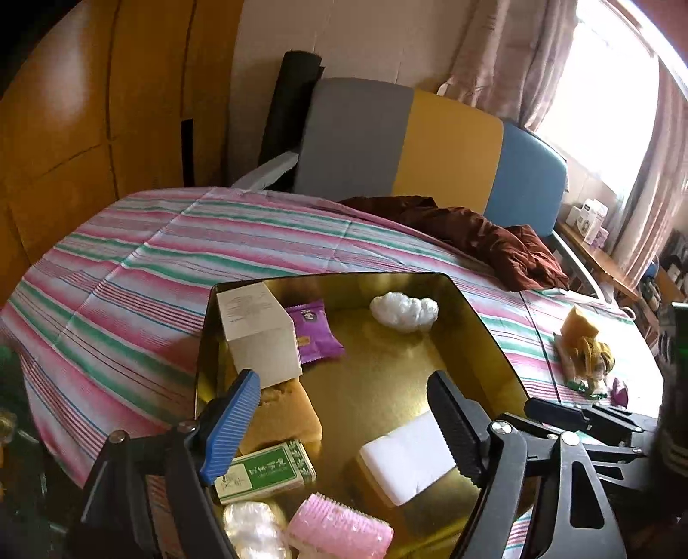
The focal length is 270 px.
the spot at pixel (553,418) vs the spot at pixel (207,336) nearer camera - The spot at pixel (553,418)
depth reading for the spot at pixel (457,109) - 719mm
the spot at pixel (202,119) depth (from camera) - 826mm
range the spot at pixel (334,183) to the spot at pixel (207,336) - 866mm
